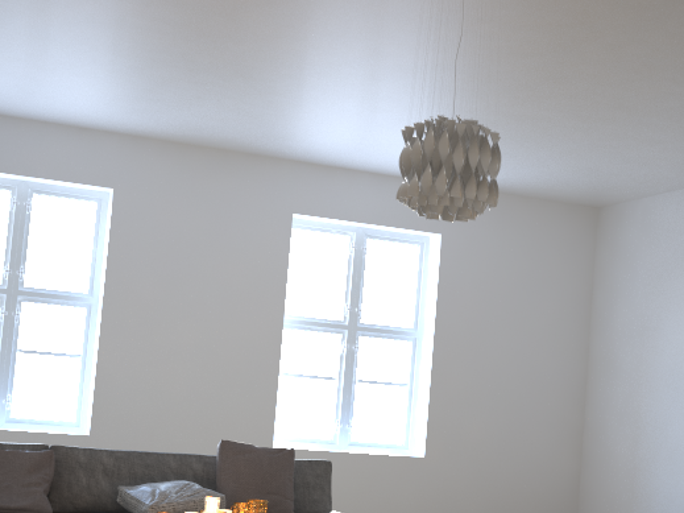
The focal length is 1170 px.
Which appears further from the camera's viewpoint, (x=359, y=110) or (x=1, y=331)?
(x=1, y=331)

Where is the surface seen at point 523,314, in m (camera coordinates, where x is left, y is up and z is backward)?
(-1.43, -0.46, -9.18)

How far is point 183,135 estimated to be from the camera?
808 cm

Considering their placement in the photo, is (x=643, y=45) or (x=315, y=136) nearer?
(x=643, y=45)

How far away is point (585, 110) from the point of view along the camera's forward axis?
6553 mm

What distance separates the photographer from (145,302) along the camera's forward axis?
8176 millimetres

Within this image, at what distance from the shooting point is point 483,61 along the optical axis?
5.82 m

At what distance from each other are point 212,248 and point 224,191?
0.42m

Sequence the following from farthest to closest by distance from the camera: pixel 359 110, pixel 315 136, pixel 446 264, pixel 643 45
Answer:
pixel 446 264, pixel 315 136, pixel 359 110, pixel 643 45

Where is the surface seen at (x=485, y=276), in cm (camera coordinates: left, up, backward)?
(-112, -16, -909)

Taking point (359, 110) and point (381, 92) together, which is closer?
point (381, 92)

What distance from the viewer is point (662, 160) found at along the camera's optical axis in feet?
25.0

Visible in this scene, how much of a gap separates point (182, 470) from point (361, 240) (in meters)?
3.48

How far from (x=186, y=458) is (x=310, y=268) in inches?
124

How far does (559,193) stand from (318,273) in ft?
6.41

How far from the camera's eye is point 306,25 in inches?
217

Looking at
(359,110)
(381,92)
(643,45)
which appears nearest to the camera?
(643,45)

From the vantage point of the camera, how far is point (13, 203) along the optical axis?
26.7 ft

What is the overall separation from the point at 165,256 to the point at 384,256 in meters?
1.78

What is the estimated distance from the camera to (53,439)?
25.8 ft

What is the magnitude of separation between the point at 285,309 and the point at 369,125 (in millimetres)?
1968

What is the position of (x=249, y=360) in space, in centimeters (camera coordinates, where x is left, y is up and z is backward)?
(66, -75, -839)

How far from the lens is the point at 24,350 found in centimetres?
810
